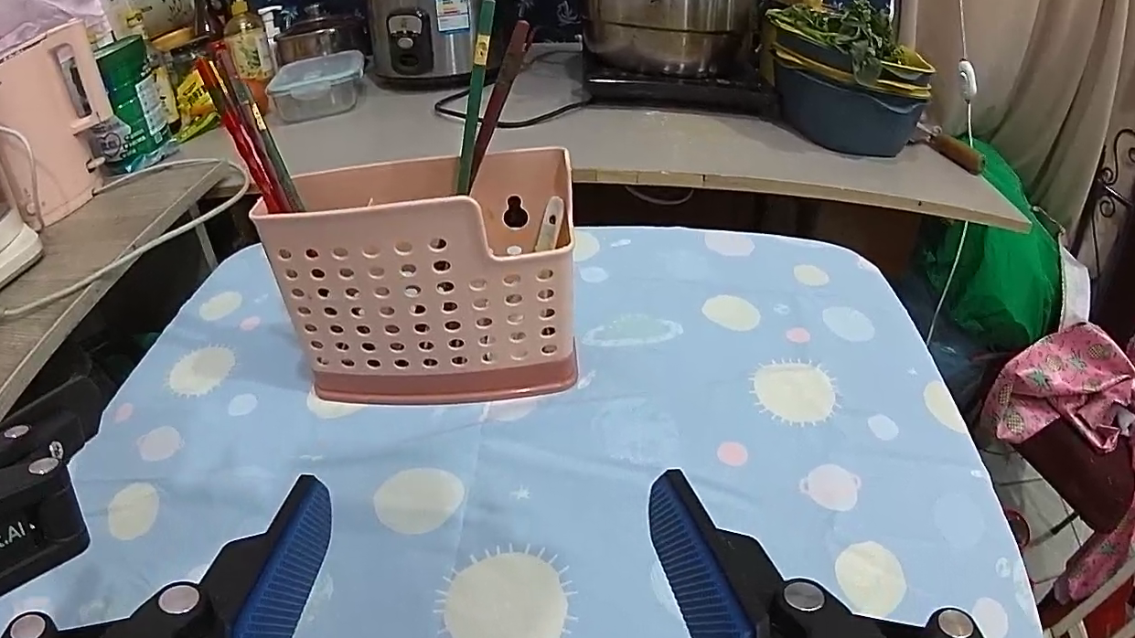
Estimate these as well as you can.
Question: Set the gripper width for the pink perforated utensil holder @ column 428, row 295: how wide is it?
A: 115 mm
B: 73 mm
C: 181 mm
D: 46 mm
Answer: C: 181 mm

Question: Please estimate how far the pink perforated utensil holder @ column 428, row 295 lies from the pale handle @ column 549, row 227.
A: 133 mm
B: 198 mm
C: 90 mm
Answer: C: 90 mm

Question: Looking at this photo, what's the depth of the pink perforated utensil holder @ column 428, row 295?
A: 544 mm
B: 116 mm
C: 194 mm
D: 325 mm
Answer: D: 325 mm

